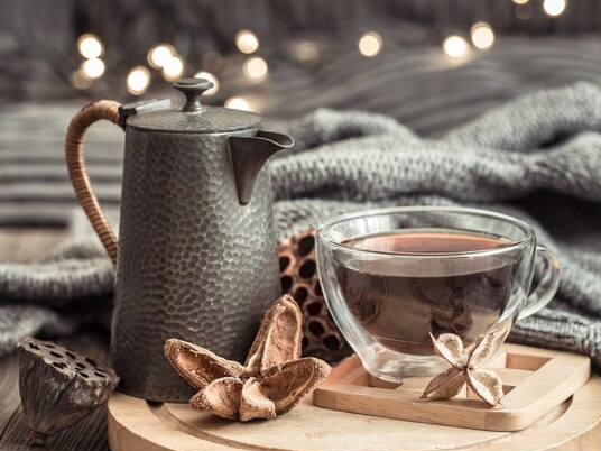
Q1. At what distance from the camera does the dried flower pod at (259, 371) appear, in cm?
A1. 81.1

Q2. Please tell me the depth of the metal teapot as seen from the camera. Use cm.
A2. 81.1

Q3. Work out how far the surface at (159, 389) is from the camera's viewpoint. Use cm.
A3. 82.4

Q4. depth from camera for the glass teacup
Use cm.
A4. 80.3

